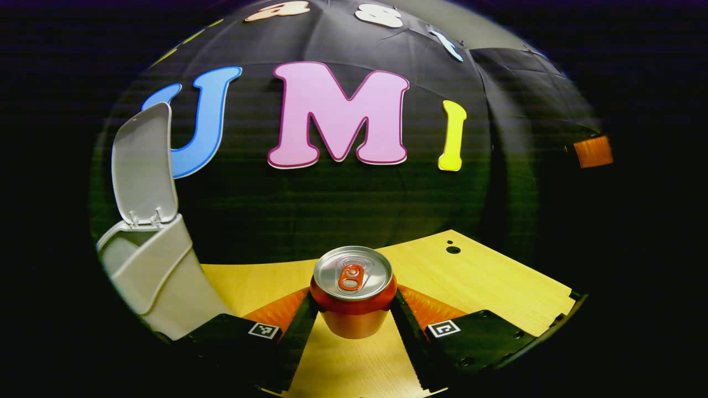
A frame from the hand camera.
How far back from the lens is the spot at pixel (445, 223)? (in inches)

~26.5 inches.

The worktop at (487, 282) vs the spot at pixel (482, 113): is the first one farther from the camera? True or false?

False.

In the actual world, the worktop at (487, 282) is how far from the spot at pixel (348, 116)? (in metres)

~0.650 metres.

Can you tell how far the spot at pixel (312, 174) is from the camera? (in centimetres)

~40.2 centimetres.

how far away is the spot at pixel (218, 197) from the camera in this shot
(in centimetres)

~32.8 centimetres.

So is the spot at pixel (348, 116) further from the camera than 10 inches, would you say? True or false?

True.

